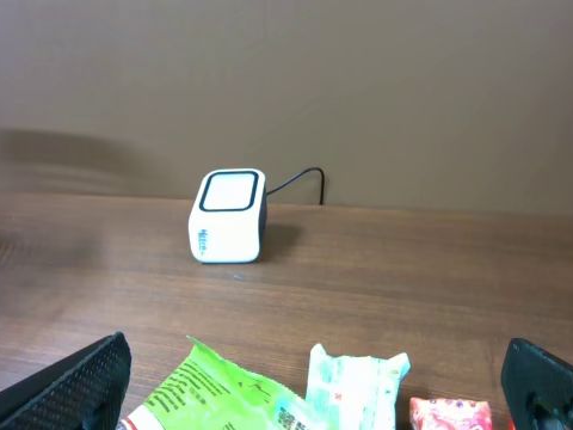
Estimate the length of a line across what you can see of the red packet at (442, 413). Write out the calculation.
Actual span ~ 4.9 cm
Edges: (411, 413), (490, 413)
Span in the image = 490 - 411 = 79 px
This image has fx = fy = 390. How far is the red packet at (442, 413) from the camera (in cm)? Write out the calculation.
Depth = focal length * actual span / span in the image = 390 * 4.9 / 79 = 24.2 cm
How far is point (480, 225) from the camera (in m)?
0.55
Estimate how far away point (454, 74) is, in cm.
52.8
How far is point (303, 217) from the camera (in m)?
0.60
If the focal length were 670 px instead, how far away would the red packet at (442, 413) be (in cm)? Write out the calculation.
Depth = focal length * actual span / span in the image = 670 * 4.9 / 79 = 41.6 cm
